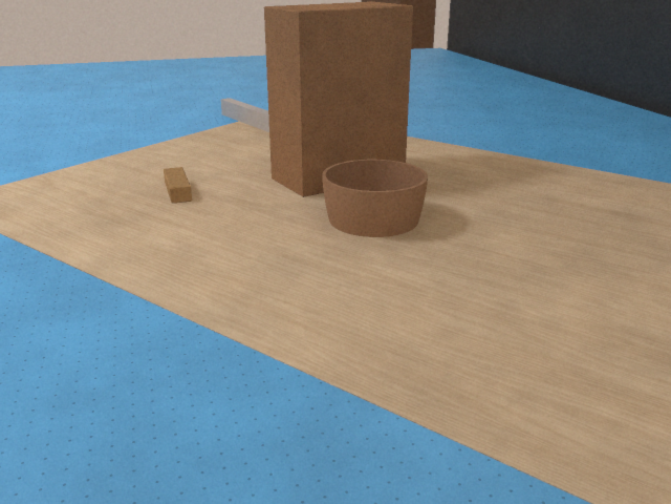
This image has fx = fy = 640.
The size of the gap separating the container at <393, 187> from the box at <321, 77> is 3.3 centimetres.
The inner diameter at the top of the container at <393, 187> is 7.6 centimetres.
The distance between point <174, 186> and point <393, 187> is 18.5 centimetres.
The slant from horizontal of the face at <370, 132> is 90 degrees.
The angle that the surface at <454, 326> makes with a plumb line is 90 degrees.
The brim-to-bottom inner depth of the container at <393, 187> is 3.5 centimetres.
